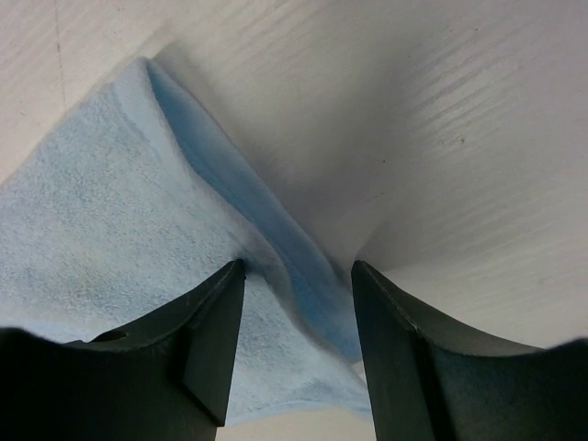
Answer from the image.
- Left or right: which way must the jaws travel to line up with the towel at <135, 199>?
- Left.
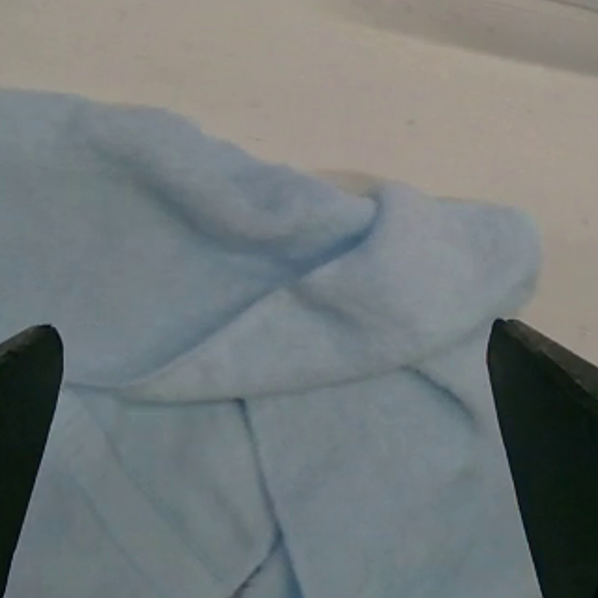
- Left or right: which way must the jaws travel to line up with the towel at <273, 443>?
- Left.
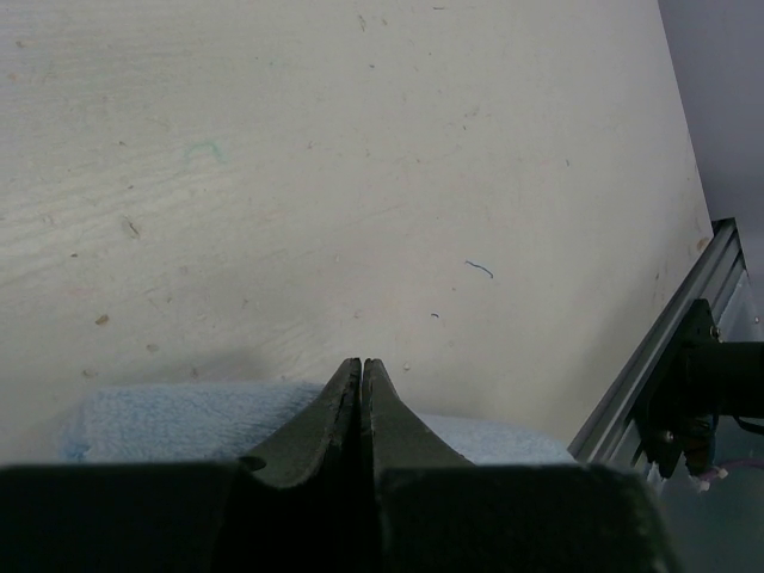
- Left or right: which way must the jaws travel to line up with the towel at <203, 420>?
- Left.
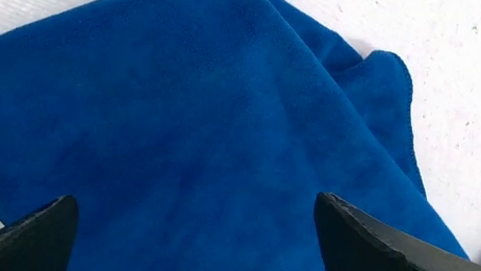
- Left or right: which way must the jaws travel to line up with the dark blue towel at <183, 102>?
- Left.
